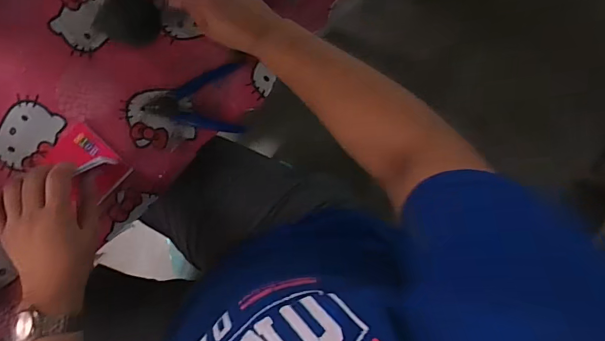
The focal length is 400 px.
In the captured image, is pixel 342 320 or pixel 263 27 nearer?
pixel 342 320

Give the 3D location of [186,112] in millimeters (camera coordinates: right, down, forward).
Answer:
(-143, -71, 476)

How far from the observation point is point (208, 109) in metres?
0.48

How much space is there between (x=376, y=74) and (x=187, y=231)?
0.30 m

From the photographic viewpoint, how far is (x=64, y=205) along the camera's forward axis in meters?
0.35

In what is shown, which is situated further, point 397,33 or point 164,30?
point 397,33

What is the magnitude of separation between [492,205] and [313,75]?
212 mm

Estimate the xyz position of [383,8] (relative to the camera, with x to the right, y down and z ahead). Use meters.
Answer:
(0.245, -0.502, 1.262)

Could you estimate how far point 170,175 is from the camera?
472mm

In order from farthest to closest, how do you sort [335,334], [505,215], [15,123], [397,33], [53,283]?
[397,33] > [15,123] > [53,283] > [505,215] > [335,334]

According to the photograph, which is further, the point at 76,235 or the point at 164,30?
the point at 164,30

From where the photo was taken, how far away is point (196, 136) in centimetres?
48.1

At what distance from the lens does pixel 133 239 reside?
45.75 inches

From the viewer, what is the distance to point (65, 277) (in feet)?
1.18

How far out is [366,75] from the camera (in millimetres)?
398

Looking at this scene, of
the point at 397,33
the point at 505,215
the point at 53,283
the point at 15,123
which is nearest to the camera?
the point at 505,215

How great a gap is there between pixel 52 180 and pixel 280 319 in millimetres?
244

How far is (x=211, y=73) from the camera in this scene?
48.8cm

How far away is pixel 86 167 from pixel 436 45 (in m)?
1.56

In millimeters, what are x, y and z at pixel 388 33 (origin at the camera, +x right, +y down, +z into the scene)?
(268, -439, 1311)

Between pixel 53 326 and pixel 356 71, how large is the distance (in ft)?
1.21

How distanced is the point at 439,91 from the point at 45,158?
1.65m

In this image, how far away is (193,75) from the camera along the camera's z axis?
1.577 feet
